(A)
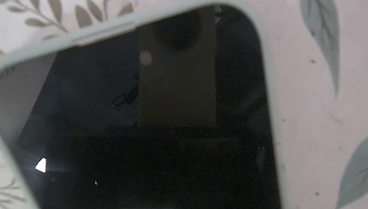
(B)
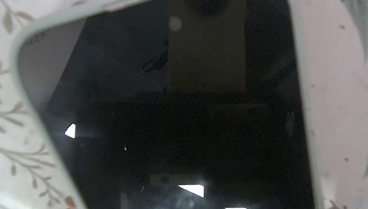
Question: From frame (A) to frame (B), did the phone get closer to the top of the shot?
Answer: Yes.

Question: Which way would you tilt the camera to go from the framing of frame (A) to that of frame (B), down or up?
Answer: Down.

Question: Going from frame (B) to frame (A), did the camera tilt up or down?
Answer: Up.

